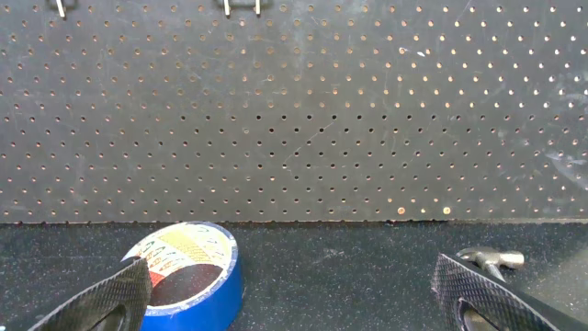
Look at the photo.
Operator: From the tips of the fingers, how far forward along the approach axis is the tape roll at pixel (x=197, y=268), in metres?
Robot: About 0.123 metres
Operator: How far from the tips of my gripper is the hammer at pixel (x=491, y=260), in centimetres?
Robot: About 25.6 centimetres
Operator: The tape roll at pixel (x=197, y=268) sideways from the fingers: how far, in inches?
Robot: Left 3.5 inches
